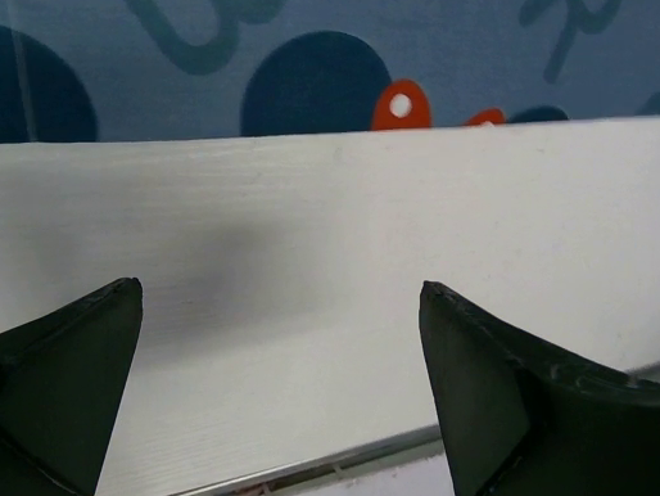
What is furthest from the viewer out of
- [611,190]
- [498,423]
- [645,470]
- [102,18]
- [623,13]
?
[611,190]

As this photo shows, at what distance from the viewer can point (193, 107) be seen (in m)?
0.195

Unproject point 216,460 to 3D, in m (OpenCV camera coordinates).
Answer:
(-0.067, 0.125, 0.294)

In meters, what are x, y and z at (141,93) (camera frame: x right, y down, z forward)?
(-0.071, -0.059, 0.185)

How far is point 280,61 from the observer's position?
20.0cm

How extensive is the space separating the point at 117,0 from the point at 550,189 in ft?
0.808

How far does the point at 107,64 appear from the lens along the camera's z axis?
6.91 inches

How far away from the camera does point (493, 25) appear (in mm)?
231

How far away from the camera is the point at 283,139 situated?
0.218 metres

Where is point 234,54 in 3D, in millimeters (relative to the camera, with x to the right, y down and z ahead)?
(-37, -75, 192)

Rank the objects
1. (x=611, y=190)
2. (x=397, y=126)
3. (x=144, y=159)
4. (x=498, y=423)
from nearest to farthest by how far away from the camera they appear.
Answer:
1. (x=498, y=423)
2. (x=144, y=159)
3. (x=397, y=126)
4. (x=611, y=190)

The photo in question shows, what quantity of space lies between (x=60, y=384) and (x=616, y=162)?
32.0cm

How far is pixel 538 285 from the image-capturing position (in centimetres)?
33.6

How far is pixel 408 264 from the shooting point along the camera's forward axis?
11.10 inches

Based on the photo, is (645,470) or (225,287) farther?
(225,287)

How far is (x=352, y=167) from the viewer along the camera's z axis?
239 mm

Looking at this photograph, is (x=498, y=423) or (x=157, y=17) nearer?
(x=498, y=423)

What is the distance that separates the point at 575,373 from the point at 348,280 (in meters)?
0.191

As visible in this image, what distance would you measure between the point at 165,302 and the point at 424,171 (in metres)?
0.142

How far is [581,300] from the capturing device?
36.3 centimetres

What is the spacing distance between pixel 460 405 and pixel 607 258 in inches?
11.39

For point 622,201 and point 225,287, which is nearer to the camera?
point 225,287

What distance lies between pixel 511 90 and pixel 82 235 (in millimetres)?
211
